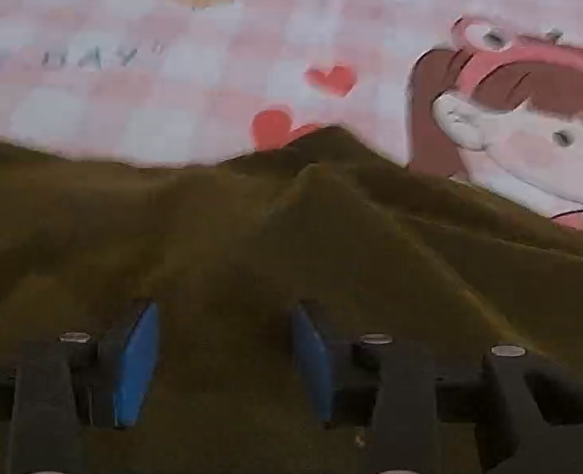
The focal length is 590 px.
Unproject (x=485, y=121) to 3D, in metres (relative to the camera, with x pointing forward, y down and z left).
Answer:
(0.272, -0.053, -0.093)

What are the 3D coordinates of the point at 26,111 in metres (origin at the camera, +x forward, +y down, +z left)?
(0.245, -0.055, 0.117)

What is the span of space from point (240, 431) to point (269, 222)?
0.06 m

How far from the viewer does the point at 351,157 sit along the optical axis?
0.681 ft

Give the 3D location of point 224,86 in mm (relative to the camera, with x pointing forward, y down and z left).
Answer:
(268, -69, 30)

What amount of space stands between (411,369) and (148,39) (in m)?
0.25

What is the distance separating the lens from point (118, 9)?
0.30m

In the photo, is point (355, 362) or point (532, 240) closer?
point (355, 362)

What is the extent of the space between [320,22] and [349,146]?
130 millimetres

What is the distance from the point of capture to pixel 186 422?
0.14 m

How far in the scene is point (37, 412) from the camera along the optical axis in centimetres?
7.0

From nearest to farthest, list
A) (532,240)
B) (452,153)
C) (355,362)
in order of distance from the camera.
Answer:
(355,362), (532,240), (452,153)

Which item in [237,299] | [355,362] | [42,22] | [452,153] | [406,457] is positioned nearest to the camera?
[406,457]

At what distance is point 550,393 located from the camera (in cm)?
8.1

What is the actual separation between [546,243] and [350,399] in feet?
0.43

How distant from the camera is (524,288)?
16.5cm

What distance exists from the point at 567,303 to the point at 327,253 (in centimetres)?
7.7

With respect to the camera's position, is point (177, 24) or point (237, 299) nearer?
point (237, 299)

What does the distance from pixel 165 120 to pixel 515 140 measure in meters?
0.16

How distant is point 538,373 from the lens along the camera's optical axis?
8.4 centimetres

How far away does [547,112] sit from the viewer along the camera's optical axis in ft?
0.93

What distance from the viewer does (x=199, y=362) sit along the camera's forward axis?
14.6 centimetres

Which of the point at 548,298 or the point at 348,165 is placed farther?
the point at 348,165
